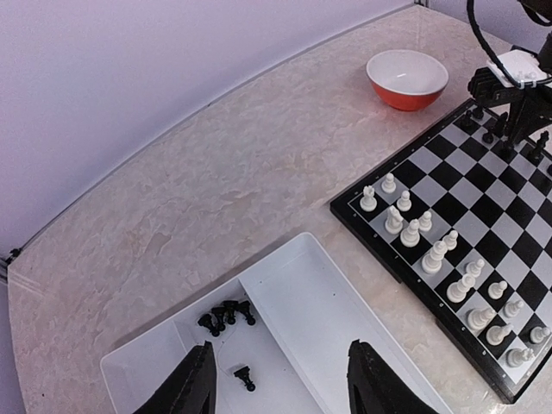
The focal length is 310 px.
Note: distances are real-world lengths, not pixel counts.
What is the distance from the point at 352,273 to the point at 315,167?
0.475ft

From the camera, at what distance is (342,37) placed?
0.55 m

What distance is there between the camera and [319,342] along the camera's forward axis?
0.860 ft

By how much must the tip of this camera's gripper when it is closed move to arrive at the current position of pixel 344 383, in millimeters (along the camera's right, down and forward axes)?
(59, 106, 142)

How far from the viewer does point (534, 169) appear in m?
0.28

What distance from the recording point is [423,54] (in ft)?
1.25

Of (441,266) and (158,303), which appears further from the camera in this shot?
(158,303)

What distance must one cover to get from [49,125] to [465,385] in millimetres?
631

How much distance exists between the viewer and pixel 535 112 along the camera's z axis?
0.754 feet

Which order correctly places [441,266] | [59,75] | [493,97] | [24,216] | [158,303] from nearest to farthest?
[493,97], [441,266], [158,303], [59,75], [24,216]

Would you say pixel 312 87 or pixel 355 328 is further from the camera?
pixel 312 87

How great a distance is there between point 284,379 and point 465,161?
0.31 metres

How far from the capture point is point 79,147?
0.44 meters

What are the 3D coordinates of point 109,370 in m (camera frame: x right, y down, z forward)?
(-0.178, 0.173, 0.258)

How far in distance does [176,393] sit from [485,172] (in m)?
0.37

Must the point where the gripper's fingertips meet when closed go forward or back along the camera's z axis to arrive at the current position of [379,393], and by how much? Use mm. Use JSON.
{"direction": "back", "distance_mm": 30}

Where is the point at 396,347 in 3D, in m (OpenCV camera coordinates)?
(0.098, 0.115, 0.221)

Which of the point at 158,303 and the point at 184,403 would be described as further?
the point at 158,303

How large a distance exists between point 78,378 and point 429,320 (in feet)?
1.34

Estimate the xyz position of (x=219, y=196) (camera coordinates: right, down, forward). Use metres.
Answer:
(-0.074, -0.014, 0.386)

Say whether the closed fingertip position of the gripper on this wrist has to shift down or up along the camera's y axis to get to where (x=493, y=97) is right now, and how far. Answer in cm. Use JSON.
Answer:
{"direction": "up", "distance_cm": 15.0}

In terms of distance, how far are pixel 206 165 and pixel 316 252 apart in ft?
0.70

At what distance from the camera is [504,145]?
1.003 ft

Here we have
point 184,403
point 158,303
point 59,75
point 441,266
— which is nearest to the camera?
point 184,403

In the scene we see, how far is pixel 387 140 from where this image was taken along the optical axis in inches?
14.83

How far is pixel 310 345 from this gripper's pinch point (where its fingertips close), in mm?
188

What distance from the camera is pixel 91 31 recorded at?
0.33m
